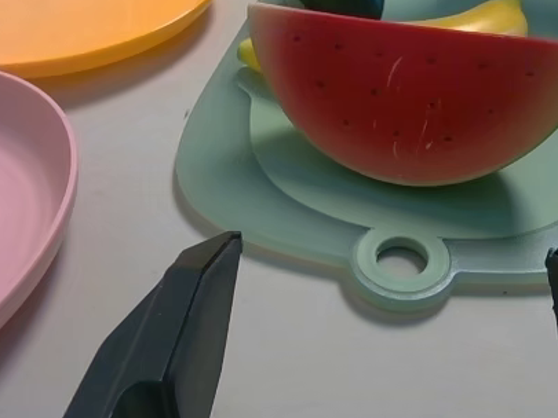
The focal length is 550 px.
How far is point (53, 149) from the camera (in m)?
0.234
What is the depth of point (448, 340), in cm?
19.1
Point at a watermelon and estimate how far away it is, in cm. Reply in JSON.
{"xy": [408, 105], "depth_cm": 20.8}
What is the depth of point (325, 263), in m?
0.214
